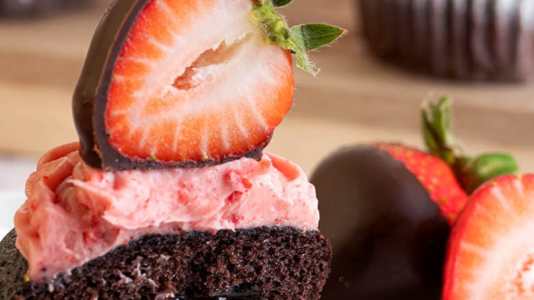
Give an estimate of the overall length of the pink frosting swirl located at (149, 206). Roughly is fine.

52 millimeters.

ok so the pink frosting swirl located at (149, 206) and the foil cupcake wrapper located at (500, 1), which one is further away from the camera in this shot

The foil cupcake wrapper.

